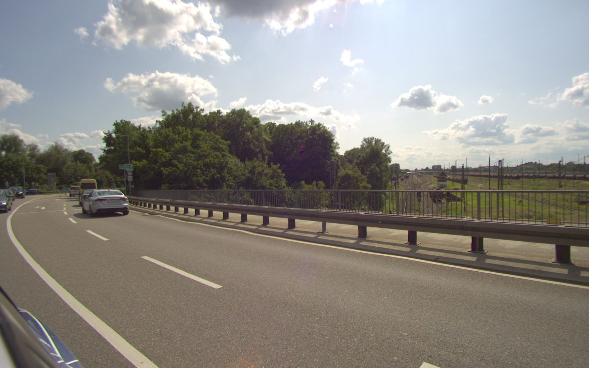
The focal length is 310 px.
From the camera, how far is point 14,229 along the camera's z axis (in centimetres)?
1199

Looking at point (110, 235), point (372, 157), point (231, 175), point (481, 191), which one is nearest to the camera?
point (481, 191)

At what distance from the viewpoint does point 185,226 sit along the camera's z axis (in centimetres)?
1230

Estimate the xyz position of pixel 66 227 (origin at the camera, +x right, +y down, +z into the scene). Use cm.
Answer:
(-895, 172, 1224)

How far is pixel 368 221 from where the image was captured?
7584 millimetres

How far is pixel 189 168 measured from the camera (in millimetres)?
35223

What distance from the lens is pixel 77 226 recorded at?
12.3m

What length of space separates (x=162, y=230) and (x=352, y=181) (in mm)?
41388

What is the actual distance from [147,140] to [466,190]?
143ft

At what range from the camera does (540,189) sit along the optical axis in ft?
24.8

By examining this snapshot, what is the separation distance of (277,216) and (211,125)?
181 feet

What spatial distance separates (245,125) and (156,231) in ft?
174

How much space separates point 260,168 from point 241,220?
37.6 metres

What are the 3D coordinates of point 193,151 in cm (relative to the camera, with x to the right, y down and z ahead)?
(-1364, -437, 4326)

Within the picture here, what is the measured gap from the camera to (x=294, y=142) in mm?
73816

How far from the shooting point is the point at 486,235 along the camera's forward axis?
5.81 meters

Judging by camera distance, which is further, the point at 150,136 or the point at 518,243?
the point at 150,136

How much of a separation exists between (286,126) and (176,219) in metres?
64.9

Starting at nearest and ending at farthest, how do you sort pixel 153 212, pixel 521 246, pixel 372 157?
pixel 521 246 < pixel 153 212 < pixel 372 157

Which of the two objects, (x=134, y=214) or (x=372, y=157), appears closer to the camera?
(x=134, y=214)

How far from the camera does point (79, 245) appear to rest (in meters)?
8.20

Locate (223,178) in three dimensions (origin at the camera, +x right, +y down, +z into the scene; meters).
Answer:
(-8.47, -0.59, 39.03)
